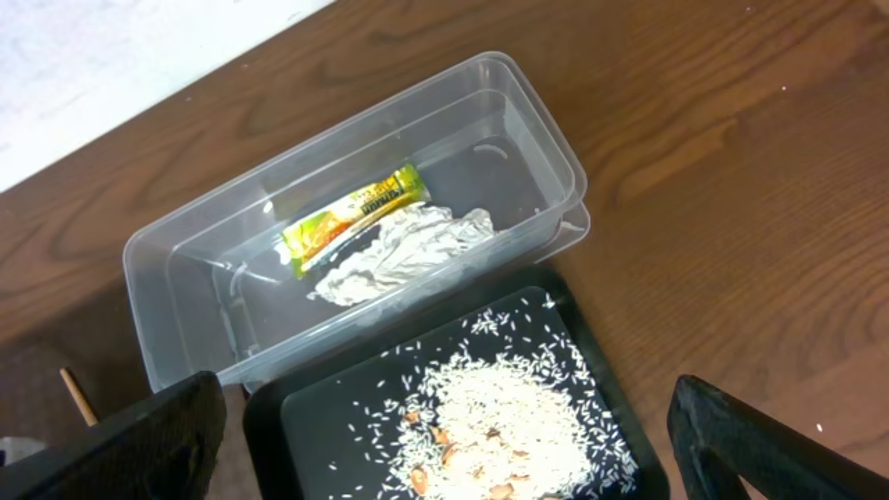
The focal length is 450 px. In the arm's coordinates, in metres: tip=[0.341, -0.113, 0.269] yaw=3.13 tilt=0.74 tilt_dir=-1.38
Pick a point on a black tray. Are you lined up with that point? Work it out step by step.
Black tray: pixel (303, 410)
Where the gripper would land, going straight down: (506, 393)
Gap right in the picture ≈ -0.169 m
Gap up in the picture ≈ -0.016 m
Picture right, in the arm's axes = (cos(yaw), sin(yaw)) = (cos(3.13), sin(3.13)) = (-1.000, 0.012)
Picture up, in the arm's axes = (-sin(yaw), cos(yaw)) = (-0.012, -1.000)
Move = gap right × picture right + gap up × picture up = -0.169 × (-1.000, 0.012) + (-0.016) × (-0.012, -1.000) = (0.169, 0.014) m
New position = tip + move = (0.341, -0.113) + (0.169, 0.014) = (0.510, -0.099) m
Length of the move = √(0.169² + 0.014²) = 0.170 m
Lined up (within 0.02 m)? 0.170 ≥ 0.02, so no
